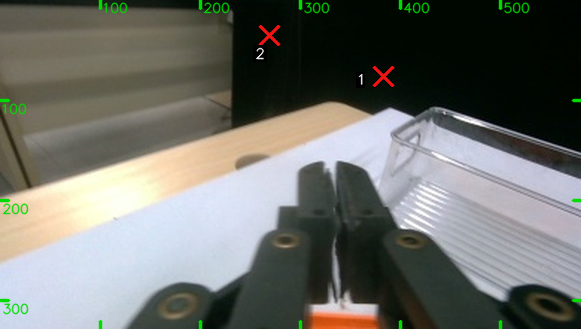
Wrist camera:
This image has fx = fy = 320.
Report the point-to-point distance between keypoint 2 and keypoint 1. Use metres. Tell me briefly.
0.463 m

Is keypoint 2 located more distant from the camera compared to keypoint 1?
Yes

